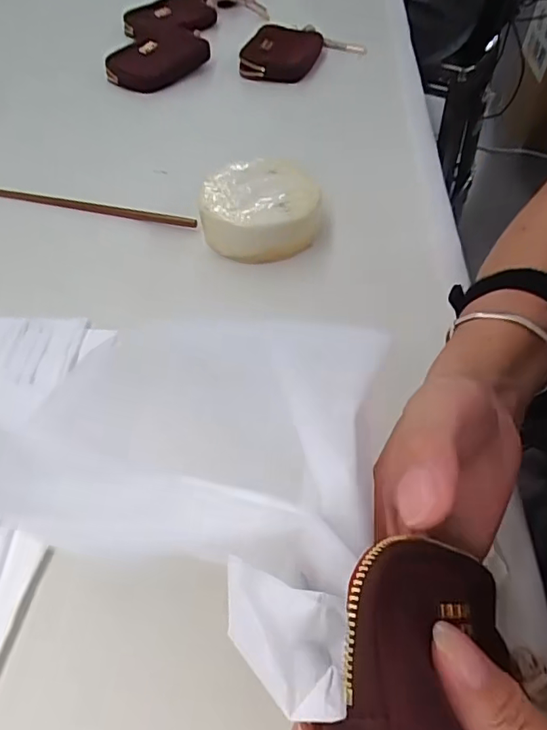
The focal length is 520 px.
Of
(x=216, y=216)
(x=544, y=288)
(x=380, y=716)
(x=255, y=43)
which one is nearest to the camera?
(x=380, y=716)

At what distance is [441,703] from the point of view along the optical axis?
14.8cm

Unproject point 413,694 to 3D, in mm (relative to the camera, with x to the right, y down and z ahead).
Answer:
(38, 89, 142)

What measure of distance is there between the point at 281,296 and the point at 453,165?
4.591 feet

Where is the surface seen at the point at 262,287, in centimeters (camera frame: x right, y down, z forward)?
(-0.9, -6.3, 42.7)

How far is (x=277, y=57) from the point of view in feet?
2.289

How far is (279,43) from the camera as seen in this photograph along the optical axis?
0.686 meters

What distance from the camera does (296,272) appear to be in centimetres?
41.7

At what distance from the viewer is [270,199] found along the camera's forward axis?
40.8 centimetres

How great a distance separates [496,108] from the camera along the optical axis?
4.844 ft

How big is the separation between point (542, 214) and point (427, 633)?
262 mm

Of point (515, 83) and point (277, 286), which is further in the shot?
point (515, 83)

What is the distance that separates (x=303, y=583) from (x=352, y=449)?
47 millimetres

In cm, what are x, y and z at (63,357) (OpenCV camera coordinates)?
(-13.7, -0.5, 34.3)

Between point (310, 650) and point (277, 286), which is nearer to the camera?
point (310, 650)

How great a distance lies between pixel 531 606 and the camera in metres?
0.257

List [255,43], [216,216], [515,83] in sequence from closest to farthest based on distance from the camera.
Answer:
[216,216], [255,43], [515,83]

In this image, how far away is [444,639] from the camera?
0.513 feet

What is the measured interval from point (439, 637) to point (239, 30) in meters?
0.836

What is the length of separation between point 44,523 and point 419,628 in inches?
4.48

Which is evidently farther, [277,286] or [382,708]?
[277,286]

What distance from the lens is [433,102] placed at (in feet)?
5.123

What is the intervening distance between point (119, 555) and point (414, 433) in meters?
0.096
